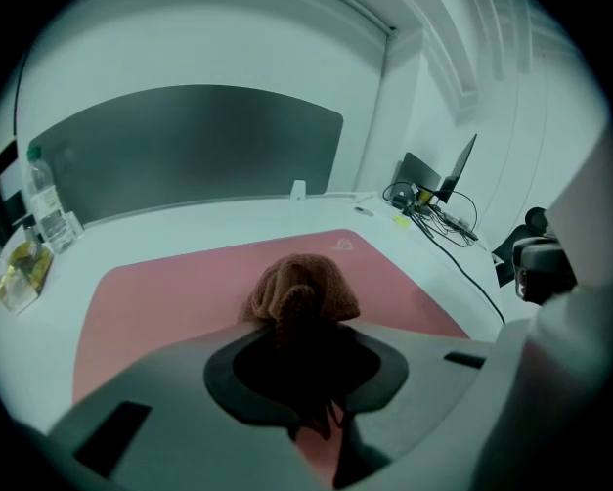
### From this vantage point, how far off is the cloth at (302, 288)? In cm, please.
8.7 cm

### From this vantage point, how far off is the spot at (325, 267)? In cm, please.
9.2 cm

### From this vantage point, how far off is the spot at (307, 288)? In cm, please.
8.8 cm

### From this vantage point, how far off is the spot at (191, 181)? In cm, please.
24.6 cm

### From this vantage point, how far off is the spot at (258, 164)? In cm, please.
30.3 cm

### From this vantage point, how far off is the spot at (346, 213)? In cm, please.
40.1 cm

